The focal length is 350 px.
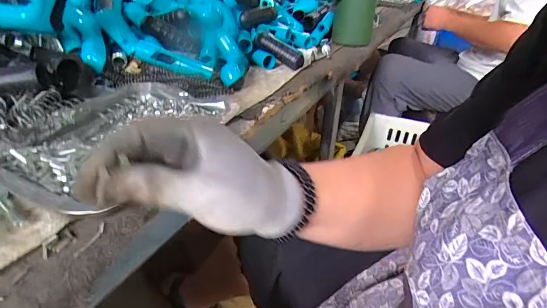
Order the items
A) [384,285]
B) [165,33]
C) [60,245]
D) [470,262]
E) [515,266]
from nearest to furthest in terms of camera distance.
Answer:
[515,266] < [470,262] < [60,245] < [384,285] < [165,33]

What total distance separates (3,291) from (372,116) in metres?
1.095

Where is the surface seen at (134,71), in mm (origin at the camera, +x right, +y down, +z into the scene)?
(-226, -135, 573)

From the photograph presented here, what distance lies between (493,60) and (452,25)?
177 mm

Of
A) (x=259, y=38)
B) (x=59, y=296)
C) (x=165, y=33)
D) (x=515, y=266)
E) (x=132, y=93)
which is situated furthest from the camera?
(x=259, y=38)

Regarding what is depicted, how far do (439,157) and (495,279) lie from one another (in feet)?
0.617

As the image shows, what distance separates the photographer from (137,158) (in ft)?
0.733

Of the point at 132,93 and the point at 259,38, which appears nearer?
the point at 132,93

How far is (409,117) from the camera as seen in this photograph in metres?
1.214

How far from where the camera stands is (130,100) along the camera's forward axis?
0.483 meters

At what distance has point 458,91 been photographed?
3.874ft

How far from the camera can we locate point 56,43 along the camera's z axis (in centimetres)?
56.5

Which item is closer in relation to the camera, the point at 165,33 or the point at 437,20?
the point at 165,33

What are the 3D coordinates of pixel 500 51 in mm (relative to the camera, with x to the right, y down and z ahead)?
(737, -334, 1143)

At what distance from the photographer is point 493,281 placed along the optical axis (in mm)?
182

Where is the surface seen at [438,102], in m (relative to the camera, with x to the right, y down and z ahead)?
(0.557, -0.175, 1.192)

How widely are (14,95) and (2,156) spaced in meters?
0.096

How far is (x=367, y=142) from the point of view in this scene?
120.2 centimetres

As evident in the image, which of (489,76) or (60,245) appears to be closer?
(60,245)

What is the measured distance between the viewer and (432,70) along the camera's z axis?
118.8cm

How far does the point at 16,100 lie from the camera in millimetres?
409

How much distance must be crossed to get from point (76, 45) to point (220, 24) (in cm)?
25.3

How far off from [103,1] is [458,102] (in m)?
1.080
